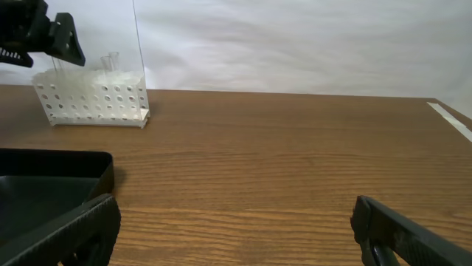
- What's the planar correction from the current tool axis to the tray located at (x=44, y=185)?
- left: 0.263 m / down: 0.141 m
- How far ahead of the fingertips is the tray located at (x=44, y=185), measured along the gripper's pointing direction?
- around 0.177 m
